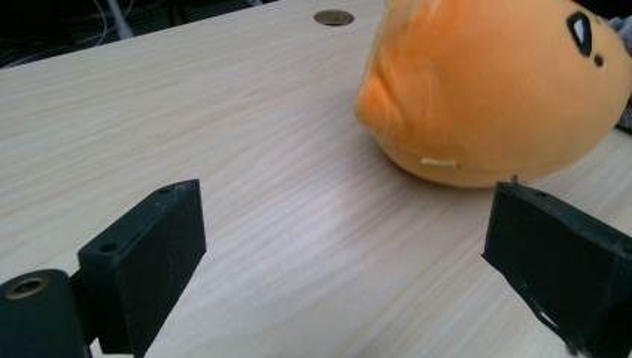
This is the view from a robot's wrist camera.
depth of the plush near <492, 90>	15.4 cm
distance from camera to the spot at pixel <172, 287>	7.8 cm
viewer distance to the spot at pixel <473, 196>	21.4 cm
